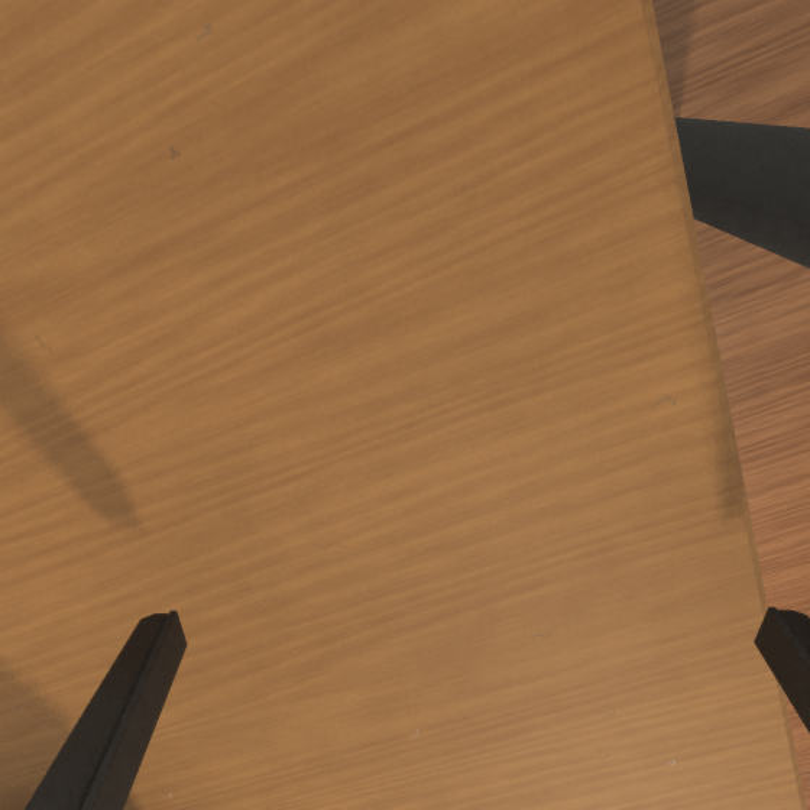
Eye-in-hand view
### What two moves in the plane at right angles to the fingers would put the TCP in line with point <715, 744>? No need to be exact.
0.06 metres right and 0.05 metres down

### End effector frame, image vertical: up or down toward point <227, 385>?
Up

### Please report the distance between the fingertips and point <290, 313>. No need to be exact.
Around 0.06 metres

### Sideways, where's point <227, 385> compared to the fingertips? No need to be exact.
0.04 metres left

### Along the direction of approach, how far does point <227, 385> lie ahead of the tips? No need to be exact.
Around 0.01 metres

